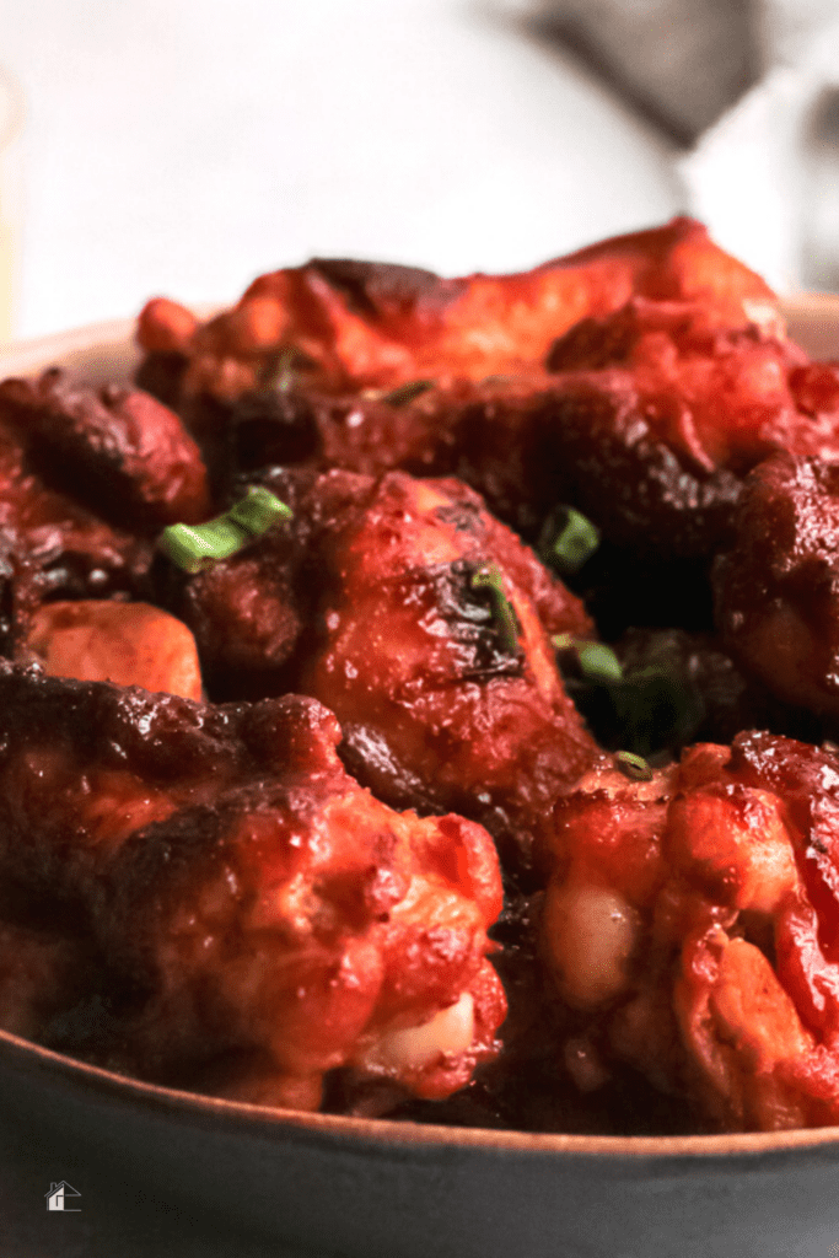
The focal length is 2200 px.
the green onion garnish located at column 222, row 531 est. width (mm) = 5
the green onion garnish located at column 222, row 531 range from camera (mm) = 266
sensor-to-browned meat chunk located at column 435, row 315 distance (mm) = 324
